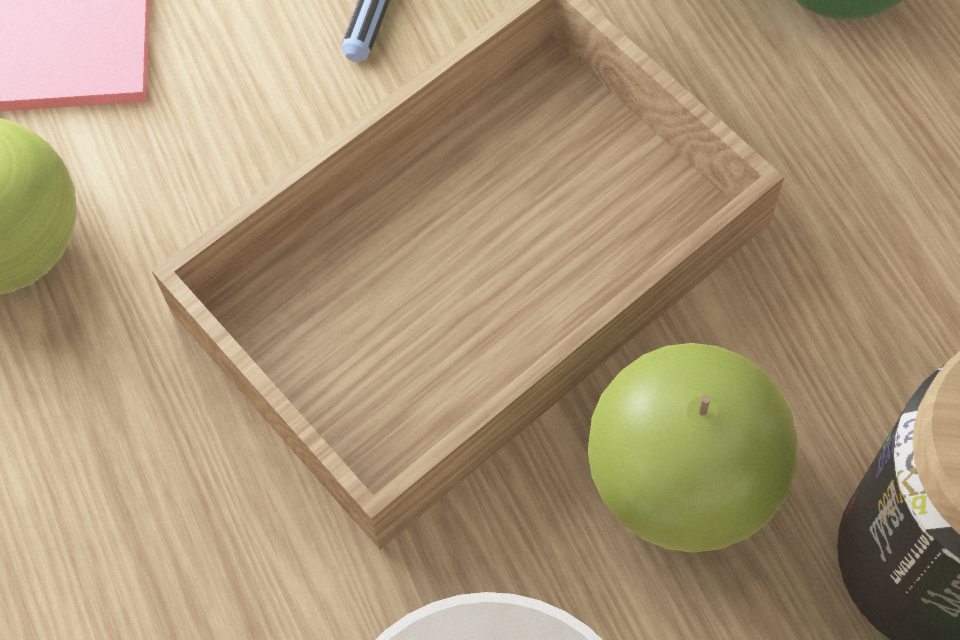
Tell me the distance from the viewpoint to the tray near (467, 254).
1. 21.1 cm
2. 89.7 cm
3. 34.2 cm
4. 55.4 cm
4
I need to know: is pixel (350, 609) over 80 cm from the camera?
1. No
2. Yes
1
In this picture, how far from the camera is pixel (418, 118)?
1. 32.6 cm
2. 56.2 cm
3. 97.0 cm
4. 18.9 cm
2
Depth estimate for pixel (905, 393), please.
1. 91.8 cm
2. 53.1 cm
2
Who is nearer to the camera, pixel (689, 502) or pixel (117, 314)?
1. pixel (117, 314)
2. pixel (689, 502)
2
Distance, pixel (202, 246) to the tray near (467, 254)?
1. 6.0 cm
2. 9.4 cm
2
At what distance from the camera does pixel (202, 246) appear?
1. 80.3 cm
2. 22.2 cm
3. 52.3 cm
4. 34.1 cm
3
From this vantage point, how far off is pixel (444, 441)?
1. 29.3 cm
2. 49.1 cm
2
